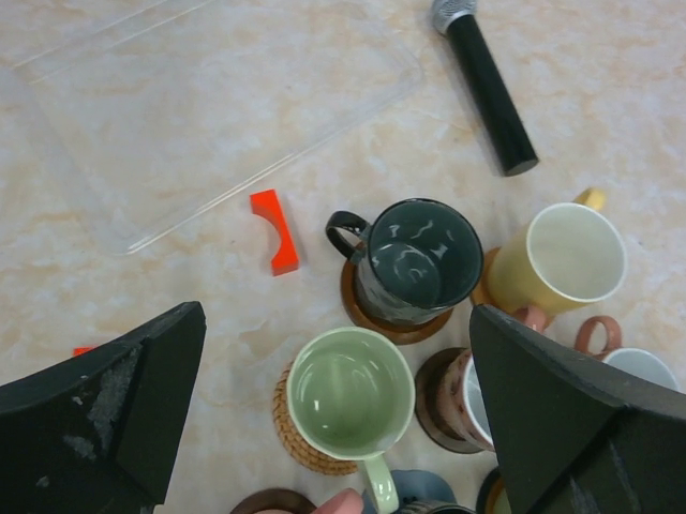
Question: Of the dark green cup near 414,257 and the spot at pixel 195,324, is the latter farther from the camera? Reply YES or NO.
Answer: NO

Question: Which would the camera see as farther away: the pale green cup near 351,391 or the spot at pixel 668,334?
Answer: the spot at pixel 668,334

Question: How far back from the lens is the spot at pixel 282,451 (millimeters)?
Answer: 380 millimeters

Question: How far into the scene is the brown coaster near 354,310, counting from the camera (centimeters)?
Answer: 41.9 centimeters

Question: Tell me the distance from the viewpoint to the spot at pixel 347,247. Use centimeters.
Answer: 40.5 centimeters

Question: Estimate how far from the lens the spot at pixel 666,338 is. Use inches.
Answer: 18.1 inches

